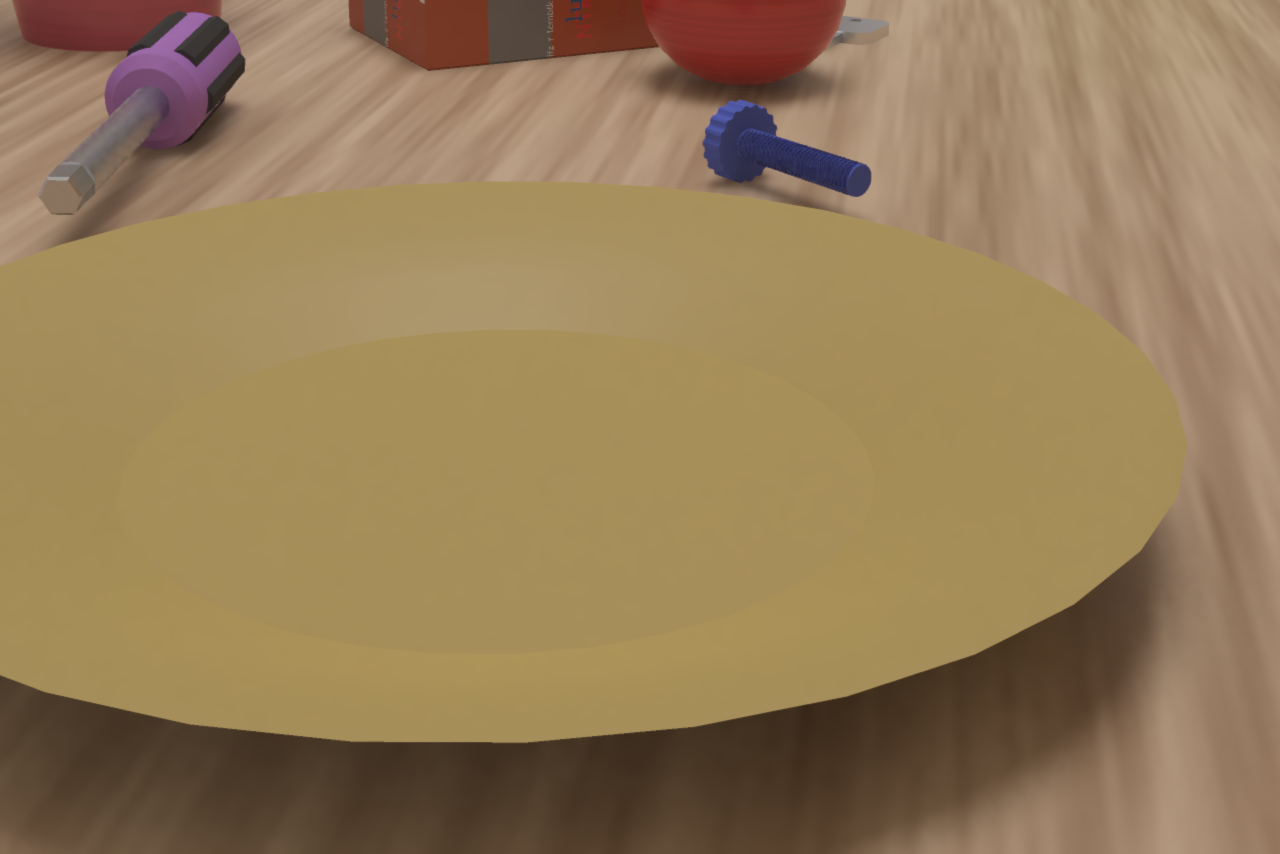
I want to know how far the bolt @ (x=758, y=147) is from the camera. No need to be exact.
17 in
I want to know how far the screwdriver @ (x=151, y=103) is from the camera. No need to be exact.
18 in
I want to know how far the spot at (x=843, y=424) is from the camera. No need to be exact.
12 in
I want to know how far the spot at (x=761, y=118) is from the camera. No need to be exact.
18 in
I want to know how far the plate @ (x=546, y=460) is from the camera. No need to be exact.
12 in
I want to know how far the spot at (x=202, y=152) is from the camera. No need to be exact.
18 in
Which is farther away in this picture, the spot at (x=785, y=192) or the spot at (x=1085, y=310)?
The spot at (x=785, y=192)
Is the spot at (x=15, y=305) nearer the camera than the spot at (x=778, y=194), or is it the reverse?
The spot at (x=15, y=305)
